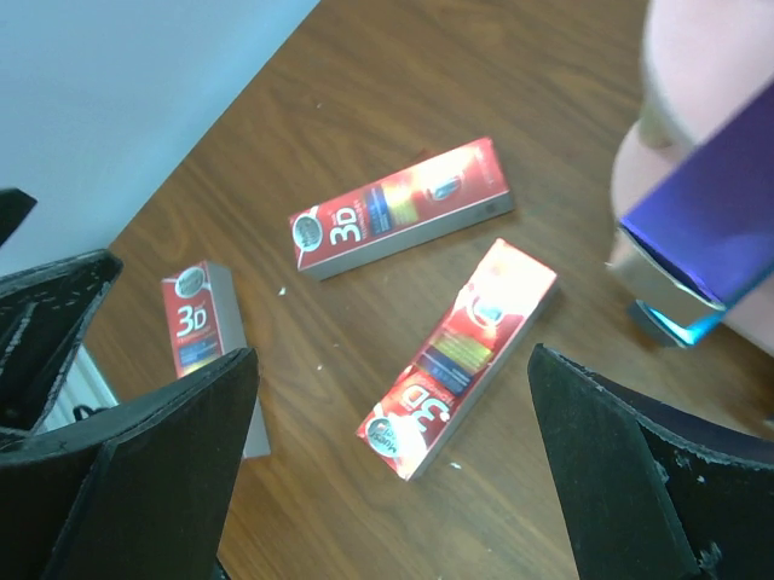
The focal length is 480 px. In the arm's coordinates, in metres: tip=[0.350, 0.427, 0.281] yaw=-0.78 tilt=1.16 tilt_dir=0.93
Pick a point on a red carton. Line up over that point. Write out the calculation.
Red carton: pixel (433, 393)
Where the gripper would land: (493, 397)
Gap right in the image ≈ -0.041 m
Gap up in the image ≈ 0.002 m
Image right, in the arm's axes = (cos(yaw), sin(yaw)) = (cos(-0.78), sin(-0.78)) = (0.711, -0.703)
Image up, in the arm's axes = (-sin(yaw), cos(yaw)) = (0.703, 0.711)
Move = gap right × image right + gap up × image up = -0.041 × (0.711, -0.703) + 0.002 × (0.703, 0.711) = (-0.028, 0.030) m
New position = tip + move = (0.350, 0.427) + (-0.028, 0.030) = (0.322, 0.457) m
Distance to move = √((-0.028)² + 0.030²) = 0.041 m
Lined up already (within 0.02 m)? 0.041 ≥ 0.02, so no
